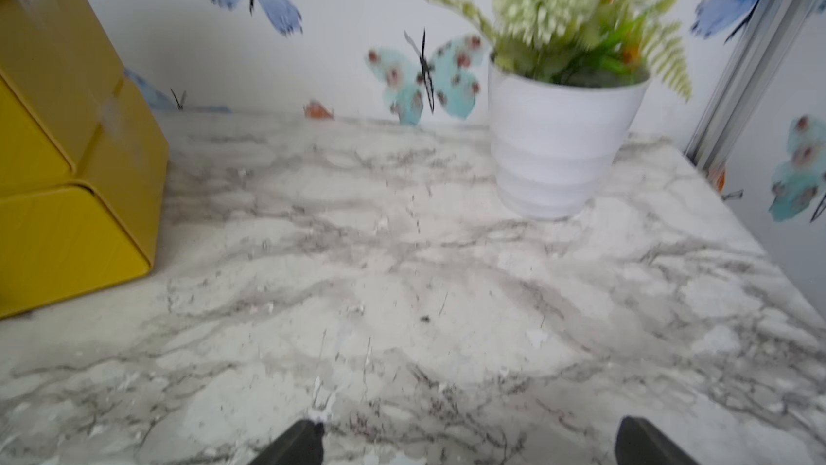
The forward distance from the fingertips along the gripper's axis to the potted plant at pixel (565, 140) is 7.6 in.
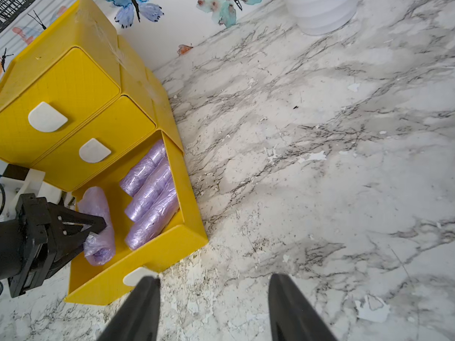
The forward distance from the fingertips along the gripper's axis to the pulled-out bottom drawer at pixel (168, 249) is 6.2 in.
